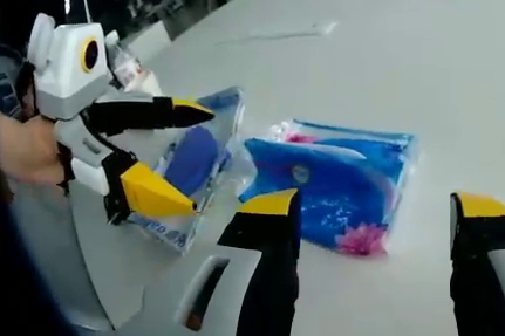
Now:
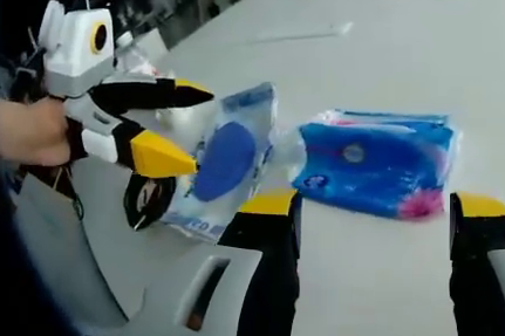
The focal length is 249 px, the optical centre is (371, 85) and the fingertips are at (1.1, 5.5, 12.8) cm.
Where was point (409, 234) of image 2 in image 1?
[350, 271]
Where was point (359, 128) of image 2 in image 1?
[302, 147]
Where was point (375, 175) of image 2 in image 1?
[320, 200]
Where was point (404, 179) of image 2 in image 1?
[350, 209]
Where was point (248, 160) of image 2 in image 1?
[209, 167]
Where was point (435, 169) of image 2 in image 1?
[382, 202]
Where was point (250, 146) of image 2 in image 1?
[213, 151]
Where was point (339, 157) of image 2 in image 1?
[286, 176]
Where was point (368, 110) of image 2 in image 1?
[330, 123]
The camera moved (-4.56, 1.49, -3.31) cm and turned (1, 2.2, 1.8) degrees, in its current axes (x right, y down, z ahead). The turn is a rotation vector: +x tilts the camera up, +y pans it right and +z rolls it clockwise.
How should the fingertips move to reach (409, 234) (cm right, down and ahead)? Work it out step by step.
Same point in image 1: (350, 271)
Lens distortion: too large to triangulate
Depth by eye ≈ 16.1 cm
Right of the camera ≈ 2.9 cm
Down from the camera ≈ 11.3 cm
From the fingertips = (right, down, depth) - fingertips = (2.9, 11.3, 16.1) - (1.1, 5.5, 12.8) = (1.8, 5.8, 3.3) cm
Between the fingers? no
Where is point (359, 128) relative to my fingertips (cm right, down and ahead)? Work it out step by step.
Same point in image 1: (302, 147)
Lens distortion: small
Without the rotation = (302, 147) rotated by (-1, -2.2, -1.8) degrees = (293, 155)
Disparity in x = 293 - 359 = -66 px
Pixels from centre = 293 - 371 = -78 px
Depth = (focal length × move right - pixels from centre × move ahead) / disparity = (249 × (-4.56) - (-78) × (-3.31)) / (-66) = (-1135.44 - 258.18) / (-66) = -1393.62 / (-66) = 21.1 cm
Right of the camera = (x - centre x) × depth / focal length = (359 - 371) × 21.1 / 249 = -1.0 cm
Down from the camera = (y - centre y) × depth / focal length = (128 - 85) × 21.1 / 249 = 3.6 cm
From the fingertips = (right, down, depth) - fingertips = (-1.0, 3.6, 21.1) - (1.1, 5.5, 12.8) = (-2.1, -1.9, 8.3) cm
Between the fingers? no
